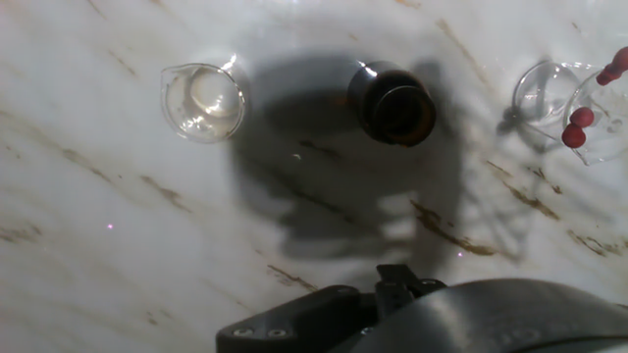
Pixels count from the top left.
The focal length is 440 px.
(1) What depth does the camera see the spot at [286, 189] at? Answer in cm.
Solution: 42 cm
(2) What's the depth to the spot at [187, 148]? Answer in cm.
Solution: 41 cm
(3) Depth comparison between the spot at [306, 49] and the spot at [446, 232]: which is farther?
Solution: the spot at [446, 232]
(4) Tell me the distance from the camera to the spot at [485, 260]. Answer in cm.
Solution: 46 cm
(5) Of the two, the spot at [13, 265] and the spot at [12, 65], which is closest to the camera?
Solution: the spot at [12, 65]
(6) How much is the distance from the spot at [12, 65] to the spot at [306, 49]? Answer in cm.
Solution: 25 cm
